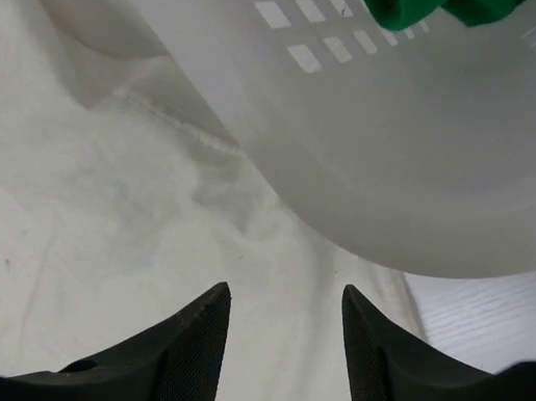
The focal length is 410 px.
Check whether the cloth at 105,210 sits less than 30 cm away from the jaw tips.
yep
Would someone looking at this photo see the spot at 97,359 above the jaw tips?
nope
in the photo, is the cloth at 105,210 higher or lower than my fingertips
higher
